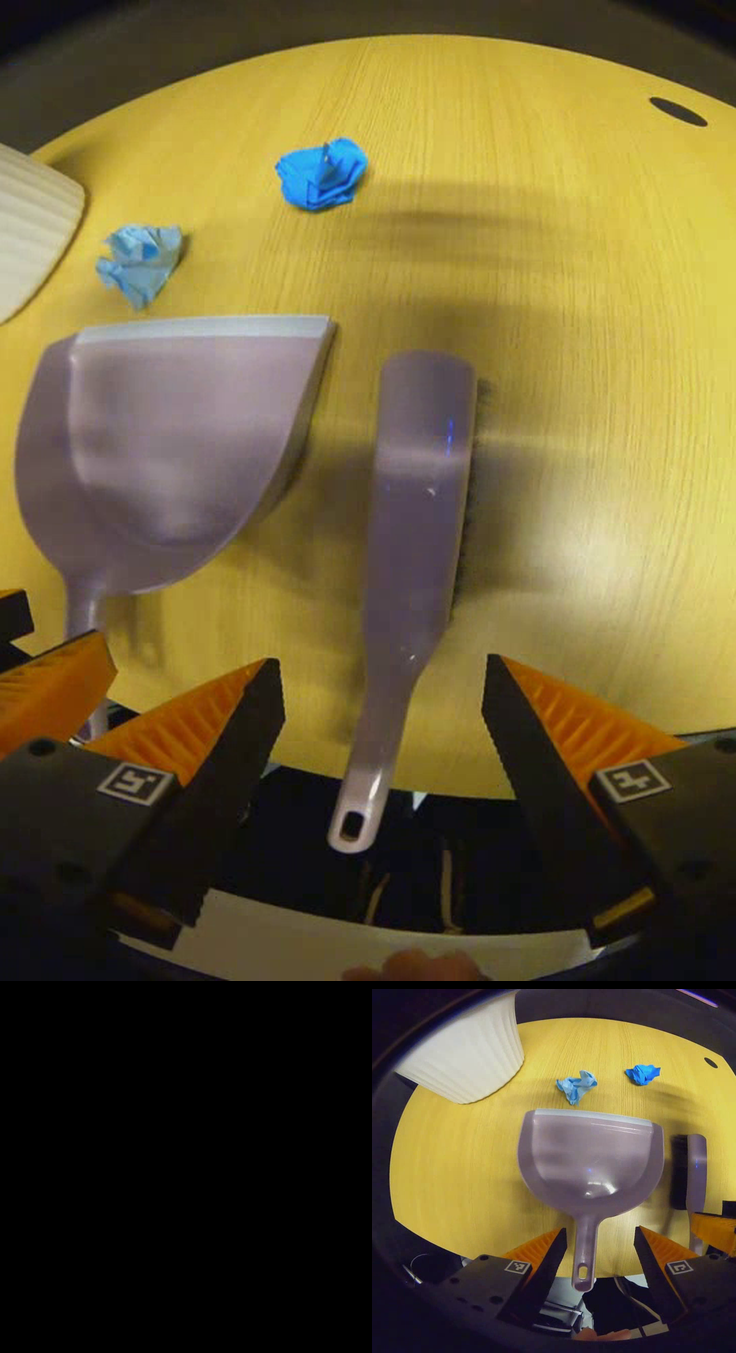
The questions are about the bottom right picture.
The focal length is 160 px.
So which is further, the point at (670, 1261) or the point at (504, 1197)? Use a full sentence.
Comparing the point at (504, 1197) and the point at (670, 1261), the more distant object is the point at (504, 1197).

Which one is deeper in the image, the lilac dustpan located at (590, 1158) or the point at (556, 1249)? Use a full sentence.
Between the point at (556, 1249) and the lilac dustpan located at (590, 1158), the greater distance from the camera belongs to the lilac dustpan located at (590, 1158).

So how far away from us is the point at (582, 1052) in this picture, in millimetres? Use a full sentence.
In this image, the depth of the point at (582, 1052) is roughly 234 mm.

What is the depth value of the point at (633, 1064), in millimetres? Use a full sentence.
From where the picture was taken, the point at (633, 1064) is about 217 mm away.

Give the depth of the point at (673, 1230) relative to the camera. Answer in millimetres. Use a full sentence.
From the look of it, the point at (673, 1230) is 196 mm from the camera.

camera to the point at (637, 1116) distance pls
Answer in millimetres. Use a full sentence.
The image puts the point at (637, 1116) at a depth of 214 mm.

